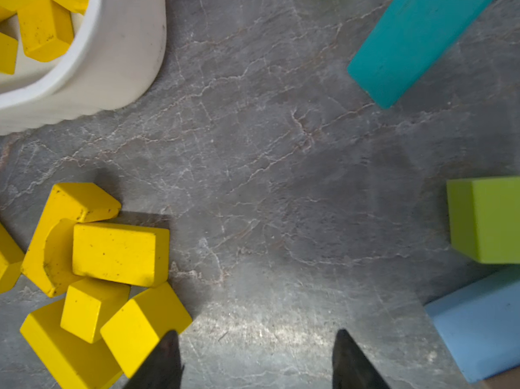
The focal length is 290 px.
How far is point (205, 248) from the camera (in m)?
0.17
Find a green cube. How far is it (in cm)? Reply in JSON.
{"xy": [509, 220], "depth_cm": 10.8}
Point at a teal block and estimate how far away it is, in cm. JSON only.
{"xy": [421, 21], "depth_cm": 11.9}
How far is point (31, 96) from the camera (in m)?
0.12
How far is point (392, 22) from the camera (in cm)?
12.7
